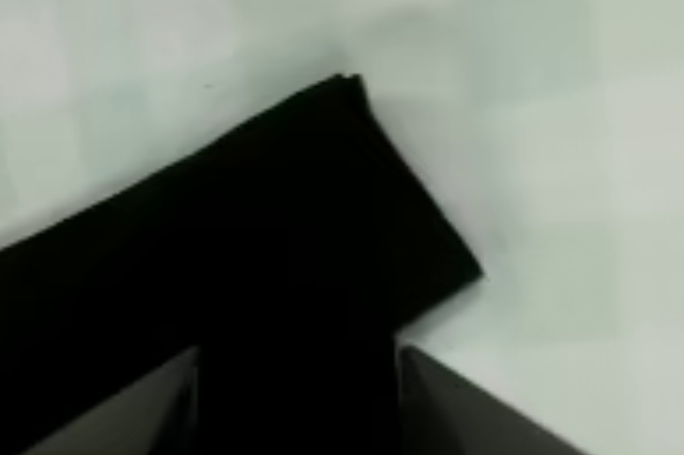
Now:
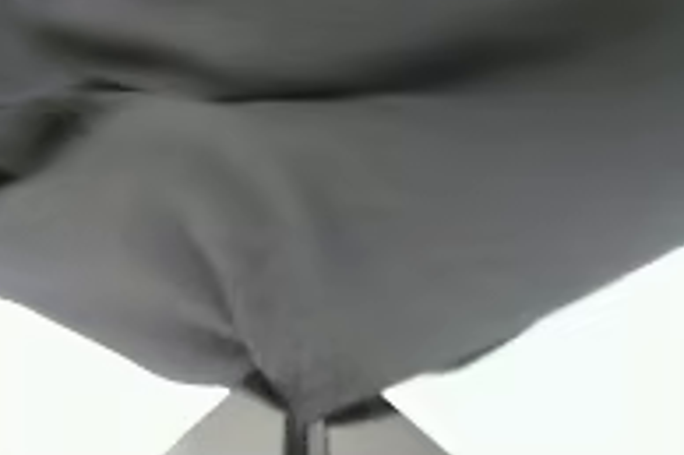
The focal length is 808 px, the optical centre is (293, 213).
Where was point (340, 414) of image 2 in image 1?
on the gripper
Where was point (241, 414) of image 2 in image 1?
on the gripper
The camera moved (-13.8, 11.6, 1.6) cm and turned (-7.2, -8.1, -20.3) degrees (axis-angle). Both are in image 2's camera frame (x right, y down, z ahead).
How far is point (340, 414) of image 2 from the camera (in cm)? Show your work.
Same point in image 1: it moves with the camera, so can't triangulate
Depth by eye ≈ 15.7 cm
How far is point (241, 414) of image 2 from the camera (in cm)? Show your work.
Same point in image 1: it moves with the camera, so can't triangulate
Depth by eye ≈ 15.1 cm
